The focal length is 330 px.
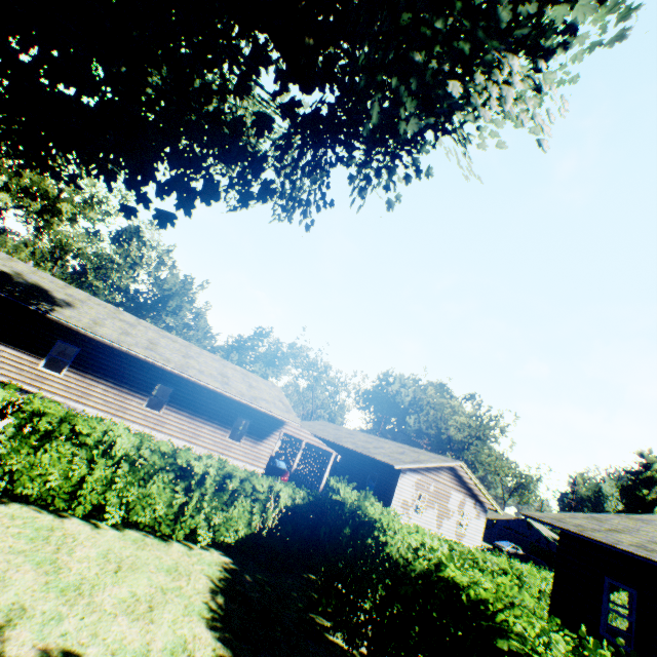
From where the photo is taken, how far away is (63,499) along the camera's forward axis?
25.7 ft

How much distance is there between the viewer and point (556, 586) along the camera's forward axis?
39.7 feet

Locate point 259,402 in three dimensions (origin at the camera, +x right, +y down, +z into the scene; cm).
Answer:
(-427, 459, 2027)

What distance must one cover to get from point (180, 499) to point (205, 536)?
59.0 inches

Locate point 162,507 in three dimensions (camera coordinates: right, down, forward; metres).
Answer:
(-4.94, 5.34, 9.80)

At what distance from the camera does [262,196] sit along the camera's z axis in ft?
35.0

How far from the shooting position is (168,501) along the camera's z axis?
902 cm

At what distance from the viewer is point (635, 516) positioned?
13523mm

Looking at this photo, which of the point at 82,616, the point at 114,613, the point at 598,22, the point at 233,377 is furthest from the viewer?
the point at 233,377

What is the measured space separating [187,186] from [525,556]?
1957 inches

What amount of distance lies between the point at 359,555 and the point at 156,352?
49.6 ft

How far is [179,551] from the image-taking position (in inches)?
342

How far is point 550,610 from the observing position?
1195 centimetres

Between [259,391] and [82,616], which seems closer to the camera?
[82,616]

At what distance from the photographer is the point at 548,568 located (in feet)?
120

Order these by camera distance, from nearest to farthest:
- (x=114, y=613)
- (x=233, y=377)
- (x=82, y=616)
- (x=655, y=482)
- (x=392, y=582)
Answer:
(x=82, y=616) < (x=114, y=613) < (x=392, y=582) < (x=233, y=377) < (x=655, y=482)

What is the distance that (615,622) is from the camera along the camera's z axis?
2017cm

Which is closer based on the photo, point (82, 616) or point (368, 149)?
point (82, 616)

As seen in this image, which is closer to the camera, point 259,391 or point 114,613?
point 114,613

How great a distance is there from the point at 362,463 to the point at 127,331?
19.4m

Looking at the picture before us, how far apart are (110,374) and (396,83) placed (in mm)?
18393

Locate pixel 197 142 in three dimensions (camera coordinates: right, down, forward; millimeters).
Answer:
(-3701, -5269, 9289)

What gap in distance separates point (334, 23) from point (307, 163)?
418 cm
